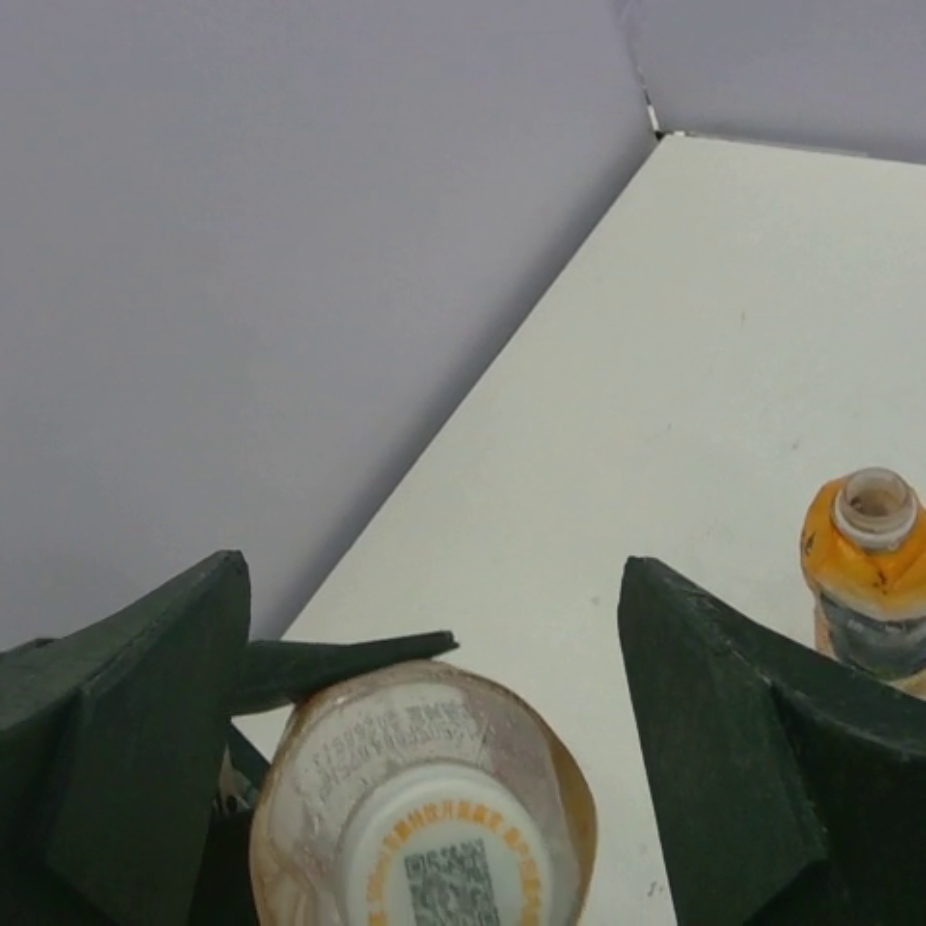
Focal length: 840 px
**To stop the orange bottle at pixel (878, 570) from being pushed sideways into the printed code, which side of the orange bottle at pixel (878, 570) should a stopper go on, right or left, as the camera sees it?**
left

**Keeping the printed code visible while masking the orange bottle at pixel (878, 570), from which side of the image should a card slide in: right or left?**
right

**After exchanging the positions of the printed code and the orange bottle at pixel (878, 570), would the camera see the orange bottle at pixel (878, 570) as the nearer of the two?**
yes

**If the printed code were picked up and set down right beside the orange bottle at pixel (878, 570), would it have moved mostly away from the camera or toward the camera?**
away from the camera

